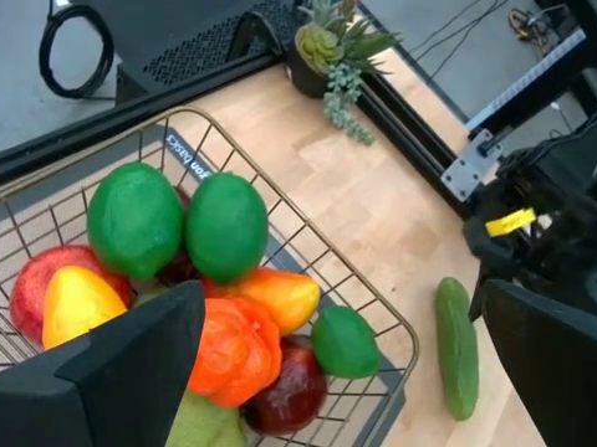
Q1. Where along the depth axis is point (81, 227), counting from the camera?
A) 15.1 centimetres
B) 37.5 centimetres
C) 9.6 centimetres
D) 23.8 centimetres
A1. B

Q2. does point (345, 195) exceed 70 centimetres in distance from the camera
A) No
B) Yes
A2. A

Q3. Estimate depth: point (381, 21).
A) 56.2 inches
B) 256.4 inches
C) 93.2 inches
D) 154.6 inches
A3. C

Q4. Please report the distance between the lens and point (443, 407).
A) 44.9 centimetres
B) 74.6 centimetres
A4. A

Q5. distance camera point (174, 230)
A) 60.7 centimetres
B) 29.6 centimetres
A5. B

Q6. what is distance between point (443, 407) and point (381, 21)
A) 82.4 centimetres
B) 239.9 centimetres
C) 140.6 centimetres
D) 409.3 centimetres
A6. B

